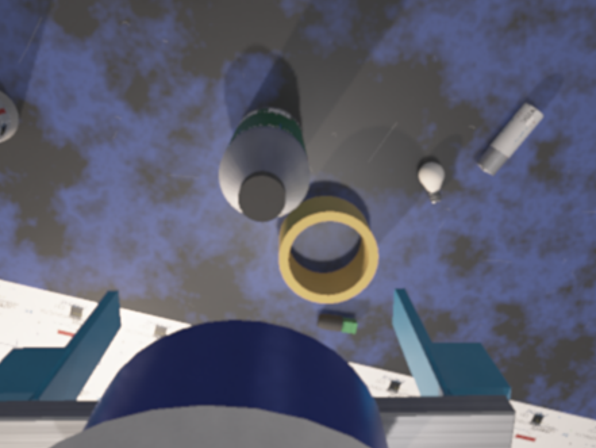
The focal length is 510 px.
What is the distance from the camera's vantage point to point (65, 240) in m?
0.52

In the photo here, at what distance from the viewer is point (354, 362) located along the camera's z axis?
0.58 metres

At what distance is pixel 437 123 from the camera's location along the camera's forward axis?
48.8 centimetres

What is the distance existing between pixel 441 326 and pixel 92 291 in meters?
0.37

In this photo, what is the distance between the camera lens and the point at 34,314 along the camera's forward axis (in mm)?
1263

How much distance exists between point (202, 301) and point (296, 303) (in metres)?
0.10

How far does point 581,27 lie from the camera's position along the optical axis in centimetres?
46.2

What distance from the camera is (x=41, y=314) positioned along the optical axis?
4.144ft

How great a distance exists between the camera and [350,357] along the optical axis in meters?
0.58

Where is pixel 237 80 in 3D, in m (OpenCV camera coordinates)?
(-0.056, -0.132, 0.469)

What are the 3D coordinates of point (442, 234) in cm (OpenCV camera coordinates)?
(14.8, 1.1, 52.9)

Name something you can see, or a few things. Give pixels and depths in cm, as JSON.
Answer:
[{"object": "bottle", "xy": [266, 163], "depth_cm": 33.6}, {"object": "battery", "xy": [510, 138], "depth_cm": 47.5}, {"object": "bulb", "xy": [431, 180], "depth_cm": 48.4}, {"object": "plug", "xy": [337, 324], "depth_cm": 54.2}]

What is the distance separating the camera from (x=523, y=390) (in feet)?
1.97
